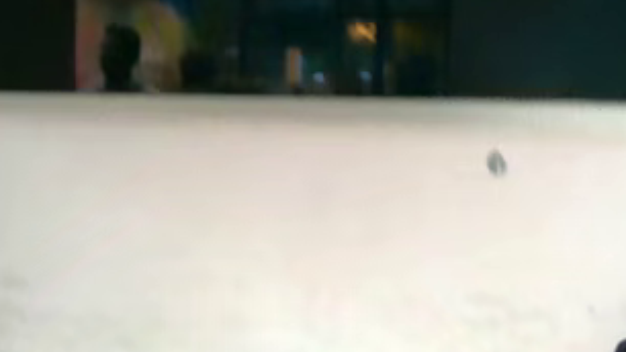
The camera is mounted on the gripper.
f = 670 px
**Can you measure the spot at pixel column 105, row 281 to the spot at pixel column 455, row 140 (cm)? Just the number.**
40

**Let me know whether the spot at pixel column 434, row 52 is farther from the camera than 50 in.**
no

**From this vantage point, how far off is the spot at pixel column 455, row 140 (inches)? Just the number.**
25

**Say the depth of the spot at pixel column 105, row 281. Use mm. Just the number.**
727

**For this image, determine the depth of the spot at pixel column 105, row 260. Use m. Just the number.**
0.73

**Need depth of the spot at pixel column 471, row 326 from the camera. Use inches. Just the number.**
25

